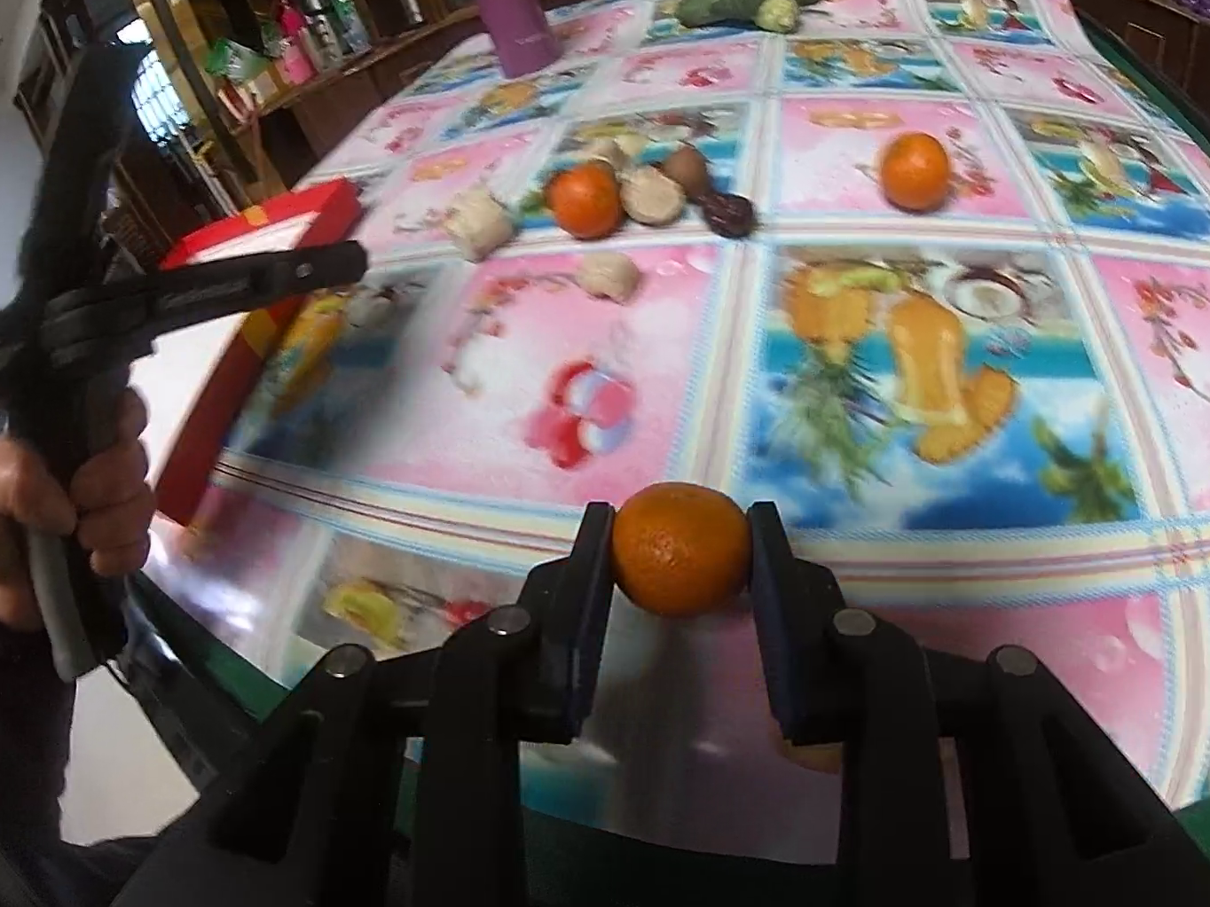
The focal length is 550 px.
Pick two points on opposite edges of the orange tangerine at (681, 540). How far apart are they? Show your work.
Real span ≈ 2.8 cm
Edge pixels: (681, 482), (681, 617)
Span in pixels = 617 - 482 = 135 px
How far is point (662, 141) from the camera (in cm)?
29.7
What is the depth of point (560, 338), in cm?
20.8
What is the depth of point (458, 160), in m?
0.352
